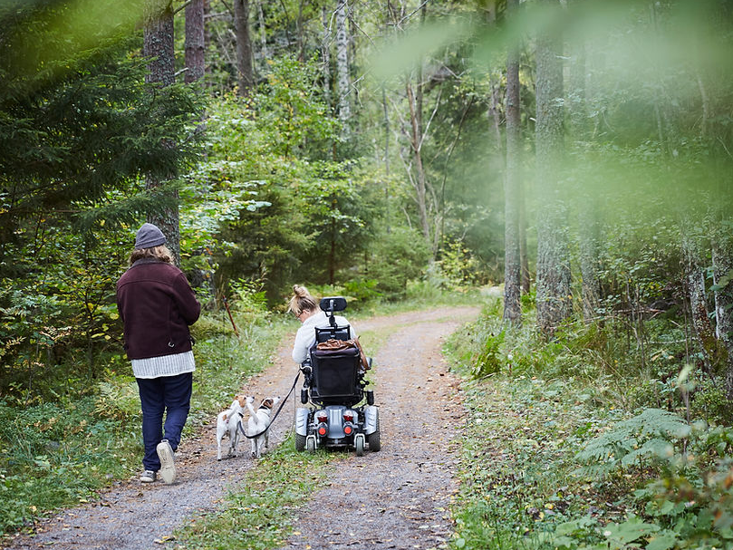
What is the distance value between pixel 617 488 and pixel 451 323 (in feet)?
48.3

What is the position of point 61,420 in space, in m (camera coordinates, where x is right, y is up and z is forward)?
(-3.17, -1.51, 7.12)

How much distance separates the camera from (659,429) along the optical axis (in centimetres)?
475

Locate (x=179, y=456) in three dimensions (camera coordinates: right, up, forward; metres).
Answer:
(-1.94, -1.89, 7.14)

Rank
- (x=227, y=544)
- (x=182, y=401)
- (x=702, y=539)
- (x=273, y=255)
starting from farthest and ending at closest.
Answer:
(x=273, y=255)
(x=182, y=401)
(x=227, y=544)
(x=702, y=539)

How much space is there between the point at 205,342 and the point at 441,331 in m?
6.99

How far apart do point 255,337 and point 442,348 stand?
4026mm

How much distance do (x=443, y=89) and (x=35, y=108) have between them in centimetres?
2166

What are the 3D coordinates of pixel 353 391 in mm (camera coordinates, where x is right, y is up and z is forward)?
(-130, -1190, 6991)

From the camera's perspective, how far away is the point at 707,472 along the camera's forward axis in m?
4.15

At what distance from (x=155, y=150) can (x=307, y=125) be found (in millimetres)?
13352

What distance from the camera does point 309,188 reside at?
1985 centimetres

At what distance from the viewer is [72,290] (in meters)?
8.70

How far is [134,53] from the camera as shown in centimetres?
976

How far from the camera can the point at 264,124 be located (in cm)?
2092

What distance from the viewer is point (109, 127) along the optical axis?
843 cm

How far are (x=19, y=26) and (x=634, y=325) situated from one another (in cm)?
783

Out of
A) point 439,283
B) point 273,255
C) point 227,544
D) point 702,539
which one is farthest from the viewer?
point 439,283

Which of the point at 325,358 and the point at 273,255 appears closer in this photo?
the point at 325,358

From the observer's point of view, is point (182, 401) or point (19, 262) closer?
point (182, 401)

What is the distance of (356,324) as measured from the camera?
19977mm

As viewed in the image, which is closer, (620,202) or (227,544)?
(227,544)

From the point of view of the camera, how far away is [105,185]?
28.4ft
